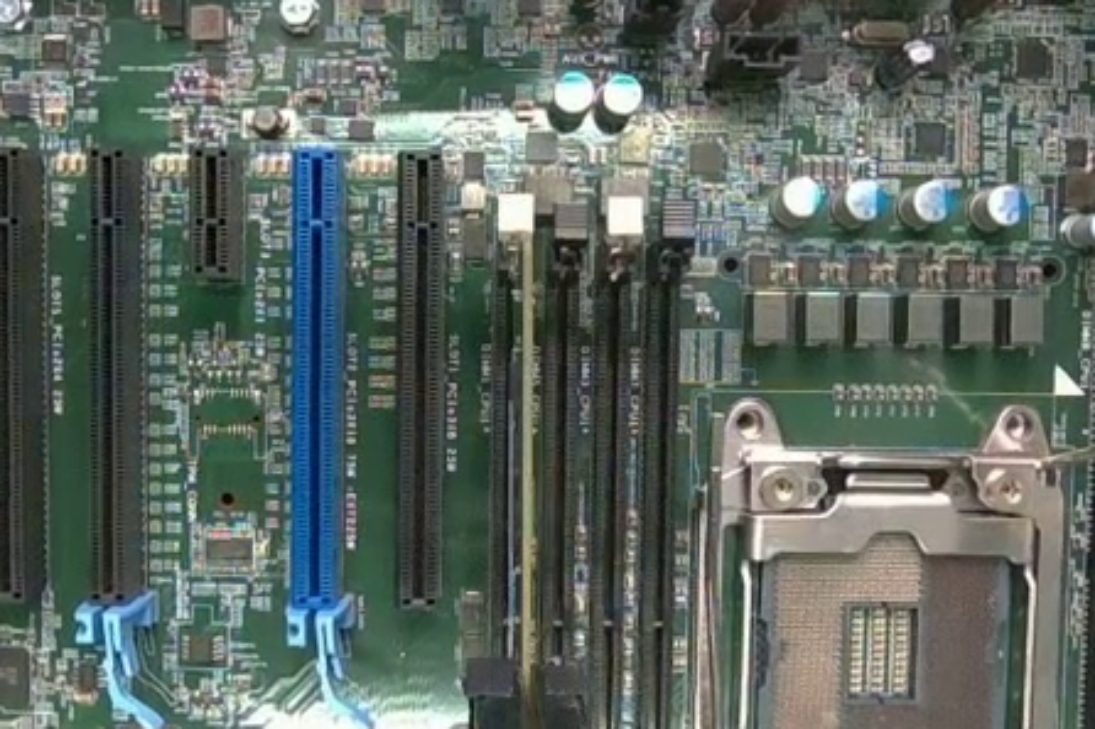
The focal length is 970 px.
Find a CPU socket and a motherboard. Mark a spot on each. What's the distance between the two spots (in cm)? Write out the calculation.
CPU socket: pixel (897, 614), depth ≈ 19.9 cm
Motherboard: pixel (418, 325), depth ≈ 19.4 cm
Offset in the image plane ≈ 11.5 cm
Depth offset = 19.9 - 19.4 = 0.5 cm
Total distance = sqrt(offset in the image plane^2 + depth offset^2) = sqrt(11.5^2 + 0.5^2) = 11.5 cm
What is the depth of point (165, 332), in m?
0.198
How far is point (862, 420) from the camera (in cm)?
19.9
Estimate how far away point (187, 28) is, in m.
0.196
